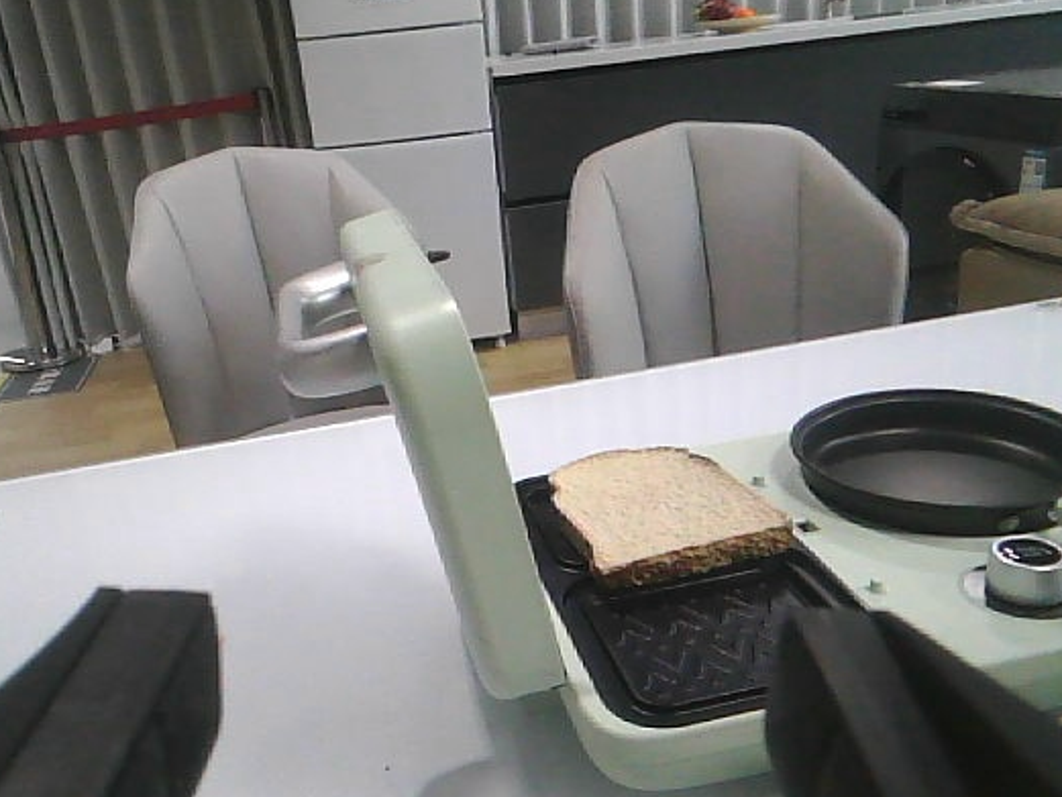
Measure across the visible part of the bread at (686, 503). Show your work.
Real span ≈ 10.4 cm
Edges: (569, 531), (751, 489)
Span in pixels = √((751 − 569)² + (531 − 489)²) = 187 px
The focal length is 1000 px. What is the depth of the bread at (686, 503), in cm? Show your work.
Depth = focal length × real span ÷ span in pixels = 1000 × 10.4 ÷ 187 = 55.6 cm
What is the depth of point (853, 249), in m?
1.37
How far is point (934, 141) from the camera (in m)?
2.21
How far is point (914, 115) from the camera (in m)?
2.28
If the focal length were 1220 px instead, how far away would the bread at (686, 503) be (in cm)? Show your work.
Depth = focal length × real span ÷ span in pixels = 1220 × 10.4 ÷ 187 = 67.9 cm
